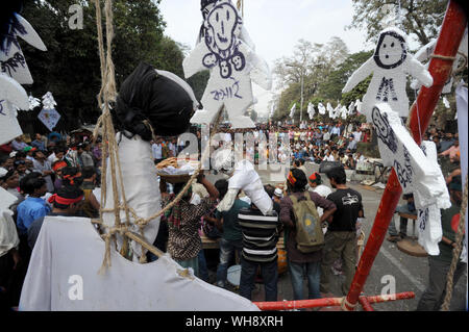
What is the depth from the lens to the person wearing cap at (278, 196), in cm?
417.2
